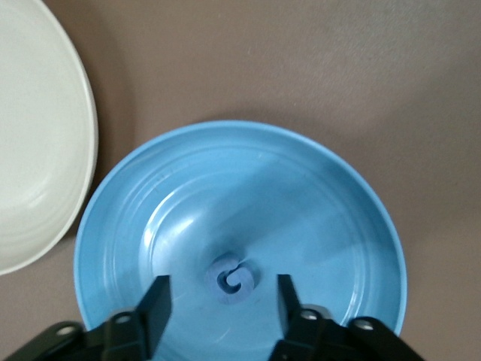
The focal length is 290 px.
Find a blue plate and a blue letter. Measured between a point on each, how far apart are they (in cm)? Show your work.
Blue plate: pixel (331, 196), depth ≈ 17.2 cm
Blue letter: pixel (233, 278), depth ≈ 18.3 cm
Offset in the image plane ≈ 7.8 cm
Depth offset = 18.3 − 17.2 = 1.1 cm
Total distance = √(offset in the image plane² + depth offset²) = √(7.8² + 1.1²) = 7.9 cm
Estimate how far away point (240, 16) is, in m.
0.172
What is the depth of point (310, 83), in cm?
17.4
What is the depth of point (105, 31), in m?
0.182
